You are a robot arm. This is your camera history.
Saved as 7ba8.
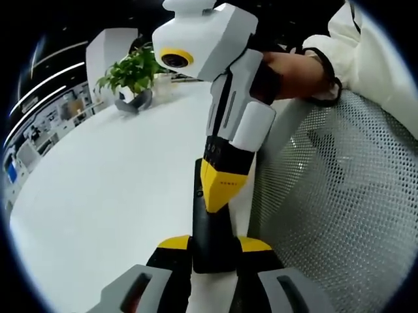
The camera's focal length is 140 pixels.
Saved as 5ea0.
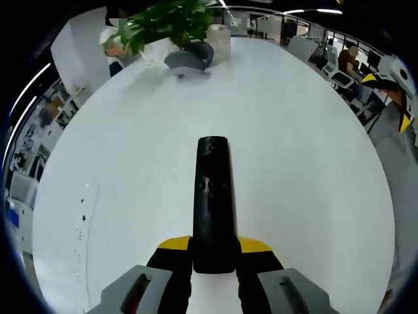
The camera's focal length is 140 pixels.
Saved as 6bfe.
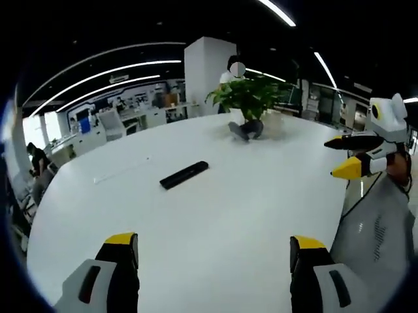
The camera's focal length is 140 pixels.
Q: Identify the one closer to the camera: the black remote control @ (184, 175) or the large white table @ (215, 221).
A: The large white table
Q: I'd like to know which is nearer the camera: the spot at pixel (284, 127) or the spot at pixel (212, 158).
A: The spot at pixel (212, 158)
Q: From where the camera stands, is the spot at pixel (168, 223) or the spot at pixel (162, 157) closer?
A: The spot at pixel (168, 223)
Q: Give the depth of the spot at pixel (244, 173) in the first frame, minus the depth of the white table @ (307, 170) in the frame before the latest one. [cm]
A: -6.3 cm
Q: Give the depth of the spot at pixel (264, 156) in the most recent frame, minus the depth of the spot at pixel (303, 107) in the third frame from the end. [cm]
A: 32.1 cm
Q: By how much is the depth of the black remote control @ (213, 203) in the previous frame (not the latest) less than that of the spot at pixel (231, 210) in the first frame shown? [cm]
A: 2.4 cm
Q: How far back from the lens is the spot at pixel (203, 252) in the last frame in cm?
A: 19.4 cm
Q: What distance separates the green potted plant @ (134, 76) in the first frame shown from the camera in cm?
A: 42.3 cm
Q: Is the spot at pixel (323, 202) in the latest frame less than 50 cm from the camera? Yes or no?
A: Yes
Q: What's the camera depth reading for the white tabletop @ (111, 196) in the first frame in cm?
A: 16.3 cm
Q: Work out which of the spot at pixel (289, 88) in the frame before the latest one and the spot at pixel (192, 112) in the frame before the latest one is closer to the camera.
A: The spot at pixel (192, 112) in the frame before the latest one
